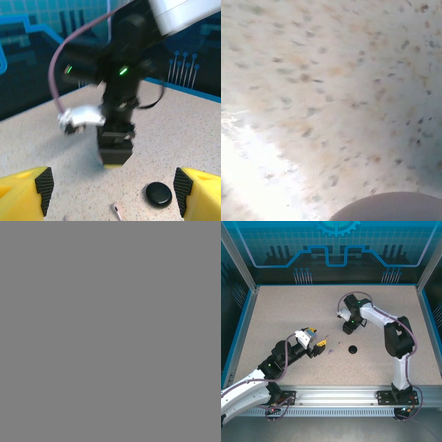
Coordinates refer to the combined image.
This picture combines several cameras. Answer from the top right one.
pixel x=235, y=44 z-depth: 13.4 cm
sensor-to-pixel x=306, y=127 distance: 13.4 cm
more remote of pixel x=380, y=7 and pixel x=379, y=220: pixel x=380, y=7
